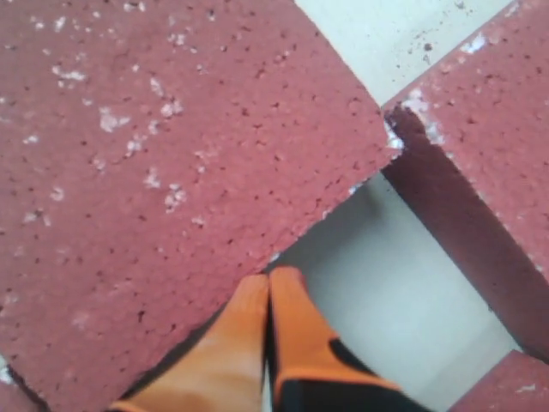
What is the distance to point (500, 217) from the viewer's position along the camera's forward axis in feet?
0.41

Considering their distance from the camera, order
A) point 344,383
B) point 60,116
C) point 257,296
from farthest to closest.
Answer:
point 60,116
point 257,296
point 344,383

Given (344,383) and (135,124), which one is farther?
(135,124)

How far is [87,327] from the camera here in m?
0.12

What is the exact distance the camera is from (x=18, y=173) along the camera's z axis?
0.12 m

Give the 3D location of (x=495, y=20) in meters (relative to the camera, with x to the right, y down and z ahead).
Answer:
(0.069, -0.052, 0.132)

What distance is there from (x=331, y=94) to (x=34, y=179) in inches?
3.35

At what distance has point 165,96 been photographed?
118 millimetres

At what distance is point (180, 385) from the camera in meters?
0.06

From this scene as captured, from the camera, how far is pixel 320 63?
0.394 ft

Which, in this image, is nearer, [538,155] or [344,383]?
[344,383]

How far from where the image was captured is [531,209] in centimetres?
12.5

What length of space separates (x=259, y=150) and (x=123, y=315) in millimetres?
58

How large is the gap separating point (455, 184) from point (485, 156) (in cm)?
1.2

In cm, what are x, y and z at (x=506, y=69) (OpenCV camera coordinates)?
(6.9, -3.5, 12.7)

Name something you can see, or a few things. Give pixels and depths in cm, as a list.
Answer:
- back-row brick (497, 112): 12.6 cm

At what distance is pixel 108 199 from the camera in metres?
0.12
